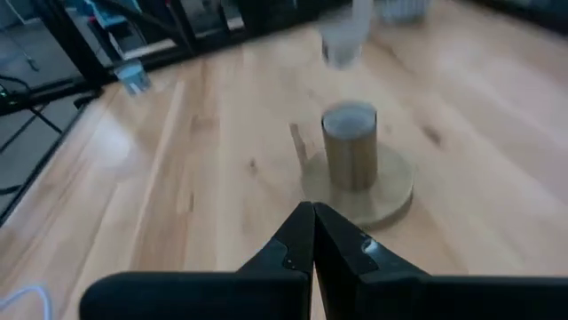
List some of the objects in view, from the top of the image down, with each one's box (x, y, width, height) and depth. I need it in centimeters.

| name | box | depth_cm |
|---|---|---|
| light blue cup | [114, 60, 37, 35] | 51.5 |
| brown cup | [321, 101, 56, 90] | 20.8 |
| round beige saucer | [302, 143, 112, 85] | 23.6 |

